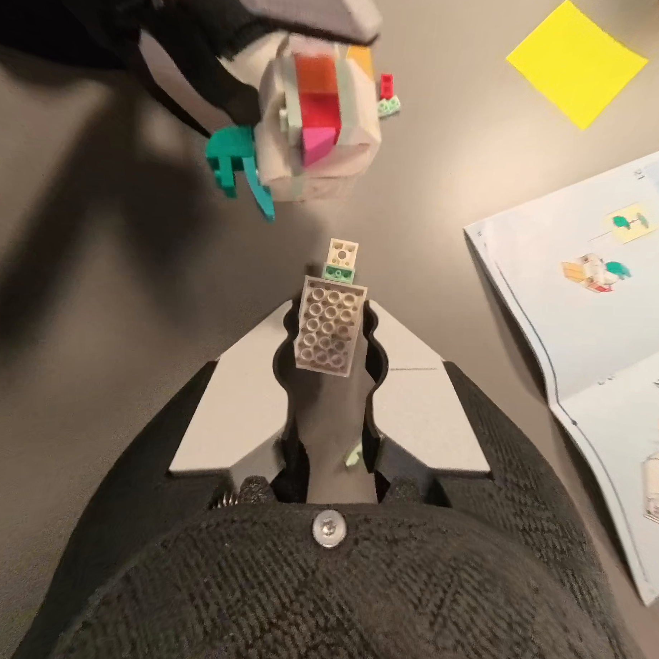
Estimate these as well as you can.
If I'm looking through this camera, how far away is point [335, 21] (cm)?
Roughly 6.1 cm from the viewpoint.

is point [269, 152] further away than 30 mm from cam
yes

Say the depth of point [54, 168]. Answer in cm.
Looks like 17.1 cm.

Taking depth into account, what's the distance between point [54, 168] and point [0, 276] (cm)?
approx 7.0 cm

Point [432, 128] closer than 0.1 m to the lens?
no

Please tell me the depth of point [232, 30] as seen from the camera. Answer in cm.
Its depth is about 11.1 cm.

